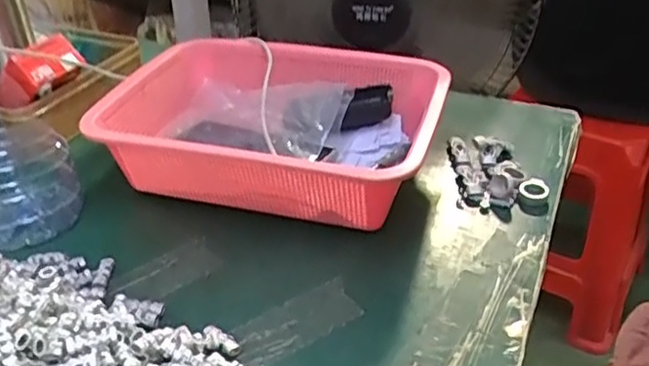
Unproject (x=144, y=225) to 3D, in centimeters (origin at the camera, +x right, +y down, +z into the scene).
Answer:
(-15.8, 3.7, 54.8)

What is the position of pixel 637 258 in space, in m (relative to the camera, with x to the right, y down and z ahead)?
(0.674, 0.163, 1.347)

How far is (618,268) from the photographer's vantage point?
1295mm

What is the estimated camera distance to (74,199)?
571 millimetres

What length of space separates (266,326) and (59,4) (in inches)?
63.21

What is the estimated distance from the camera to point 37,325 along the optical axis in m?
0.405

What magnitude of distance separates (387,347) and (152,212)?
250 millimetres

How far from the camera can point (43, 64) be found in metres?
0.606

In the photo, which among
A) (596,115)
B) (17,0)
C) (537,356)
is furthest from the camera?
(537,356)

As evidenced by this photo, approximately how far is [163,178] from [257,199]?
8.7 cm

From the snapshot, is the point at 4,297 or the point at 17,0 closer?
the point at 4,297

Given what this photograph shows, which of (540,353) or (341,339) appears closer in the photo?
(341,339)

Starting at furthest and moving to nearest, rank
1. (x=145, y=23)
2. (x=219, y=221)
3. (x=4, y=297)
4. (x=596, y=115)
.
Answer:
(x=145, y=23) → (x=596, y=115) → (x=219, y=221) → (x=4, y=297)

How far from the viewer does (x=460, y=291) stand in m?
0.474

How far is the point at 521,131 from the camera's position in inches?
26.10

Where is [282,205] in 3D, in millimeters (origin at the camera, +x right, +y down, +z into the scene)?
(-35, 19, 530)

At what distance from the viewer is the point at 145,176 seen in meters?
0.555

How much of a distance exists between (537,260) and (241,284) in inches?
9.29

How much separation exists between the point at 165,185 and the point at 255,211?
8.4 centimetres

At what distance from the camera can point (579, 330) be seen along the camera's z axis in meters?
1.329

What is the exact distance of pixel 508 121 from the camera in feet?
2.271

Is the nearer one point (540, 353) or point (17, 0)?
point (17, 0)

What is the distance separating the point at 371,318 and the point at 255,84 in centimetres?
29.7
